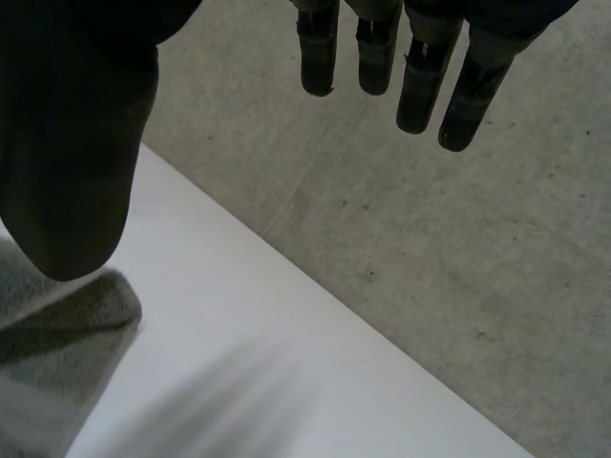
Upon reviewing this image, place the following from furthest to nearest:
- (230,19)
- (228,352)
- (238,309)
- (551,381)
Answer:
(230,19) > (551,381) > (238,309) > (228,352)

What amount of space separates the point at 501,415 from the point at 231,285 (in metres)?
0.486

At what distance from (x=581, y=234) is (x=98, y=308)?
24.90 inches

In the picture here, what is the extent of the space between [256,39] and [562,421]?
0.836 m

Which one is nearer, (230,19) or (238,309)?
(238,309)

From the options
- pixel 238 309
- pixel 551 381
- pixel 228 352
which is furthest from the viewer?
pixel 551 381

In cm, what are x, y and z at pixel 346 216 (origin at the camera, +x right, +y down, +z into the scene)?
(7.9, -1.8, 67.9)

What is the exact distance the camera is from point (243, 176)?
74.8cm

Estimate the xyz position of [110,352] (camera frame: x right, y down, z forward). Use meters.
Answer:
(-0.149, 0.098, 0.289)

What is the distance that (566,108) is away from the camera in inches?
21.67

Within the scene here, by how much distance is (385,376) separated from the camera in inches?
20.90

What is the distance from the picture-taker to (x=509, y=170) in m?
0.582

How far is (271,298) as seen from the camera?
0.545 metres

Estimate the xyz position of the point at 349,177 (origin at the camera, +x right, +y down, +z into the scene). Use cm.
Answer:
(8.5, -8.6, 67.3)

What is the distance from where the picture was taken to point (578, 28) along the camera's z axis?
540mm

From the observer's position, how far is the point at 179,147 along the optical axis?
2.617 ft

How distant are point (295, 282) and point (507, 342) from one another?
35.4 centimetres

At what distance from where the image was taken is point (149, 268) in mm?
433

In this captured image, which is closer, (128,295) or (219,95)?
(128,295)

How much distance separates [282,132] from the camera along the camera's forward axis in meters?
0.714

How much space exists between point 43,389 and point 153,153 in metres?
0.649

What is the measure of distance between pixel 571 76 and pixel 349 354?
0.518 metres

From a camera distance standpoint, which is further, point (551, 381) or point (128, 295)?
point (551, 381)
